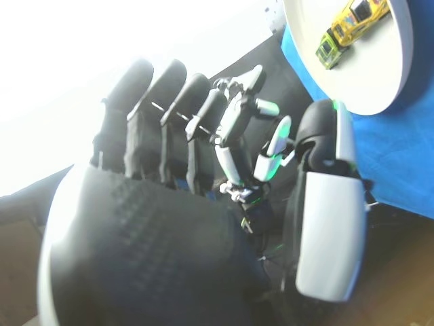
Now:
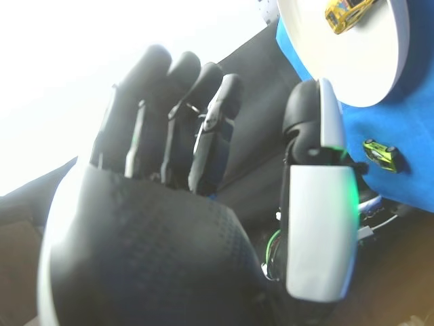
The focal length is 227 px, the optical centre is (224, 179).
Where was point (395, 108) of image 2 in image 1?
[395, 118]
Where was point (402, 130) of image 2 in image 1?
[403, 139]
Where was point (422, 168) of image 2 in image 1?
[421, 176]
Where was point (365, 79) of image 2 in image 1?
[369, 90]
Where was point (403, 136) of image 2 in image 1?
[404, 145]
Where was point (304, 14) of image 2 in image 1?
[310, 26]
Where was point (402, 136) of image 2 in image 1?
[403, 145]
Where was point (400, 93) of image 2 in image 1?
[401, 104]
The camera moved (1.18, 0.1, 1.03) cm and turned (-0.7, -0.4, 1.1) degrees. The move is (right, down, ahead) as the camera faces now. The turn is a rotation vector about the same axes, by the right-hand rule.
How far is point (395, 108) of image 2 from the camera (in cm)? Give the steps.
Same point in image 1: (395, 118)
Lens distortion: too large to triangulate
Estimated depth ≈ 28.0 cm
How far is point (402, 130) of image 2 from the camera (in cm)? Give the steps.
Same point in image 1: (403, 139)
Lens distortion: too large to triangulate
Estimated depth ≈ 29.2 cm
